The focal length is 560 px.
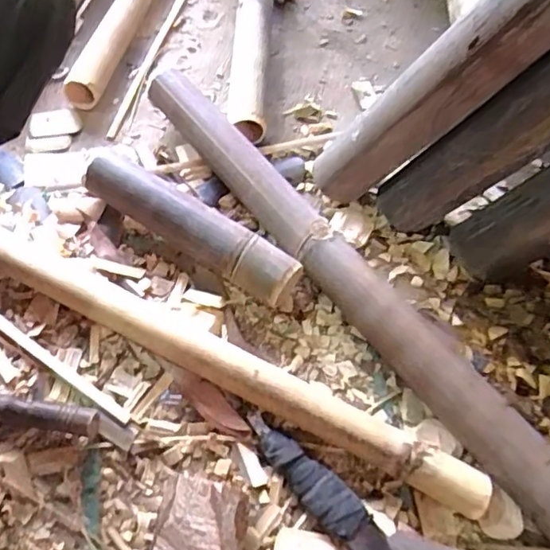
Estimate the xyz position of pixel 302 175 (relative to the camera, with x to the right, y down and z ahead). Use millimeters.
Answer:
(30, -129, 709)

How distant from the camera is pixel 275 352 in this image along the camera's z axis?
0.589 m

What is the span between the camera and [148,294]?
58.8 centimetres

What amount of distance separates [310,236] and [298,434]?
192 mm

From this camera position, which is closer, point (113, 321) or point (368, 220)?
point (113, 321)

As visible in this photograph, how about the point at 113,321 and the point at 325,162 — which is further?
the point at 325,162

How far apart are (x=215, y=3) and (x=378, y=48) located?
26.7cm

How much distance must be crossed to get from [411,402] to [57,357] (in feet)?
1.149

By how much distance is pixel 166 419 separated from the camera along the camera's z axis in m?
0.539

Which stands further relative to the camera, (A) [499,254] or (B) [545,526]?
(A) [499,254]

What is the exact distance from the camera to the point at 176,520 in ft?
1.474

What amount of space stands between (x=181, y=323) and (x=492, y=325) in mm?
324

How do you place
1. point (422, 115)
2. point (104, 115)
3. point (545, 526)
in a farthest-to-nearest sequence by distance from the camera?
1. point (104, 115)
2. point (422, 115)
3. point (545, 526)

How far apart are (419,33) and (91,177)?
537 mm

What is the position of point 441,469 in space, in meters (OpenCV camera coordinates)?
(0.133, 0.158, 0.508)

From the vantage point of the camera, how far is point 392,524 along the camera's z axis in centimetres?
51.8

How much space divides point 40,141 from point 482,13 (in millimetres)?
517

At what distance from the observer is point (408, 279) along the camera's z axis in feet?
2.125

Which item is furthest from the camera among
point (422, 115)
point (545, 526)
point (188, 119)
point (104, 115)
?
point (104, 115)

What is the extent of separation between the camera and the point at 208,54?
79.4 cm

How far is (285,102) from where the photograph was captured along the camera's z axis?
0.760 meters

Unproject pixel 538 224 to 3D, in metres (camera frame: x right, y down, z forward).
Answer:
(0.237, -0.051, 0.556)

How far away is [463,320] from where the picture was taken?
2.063 ft
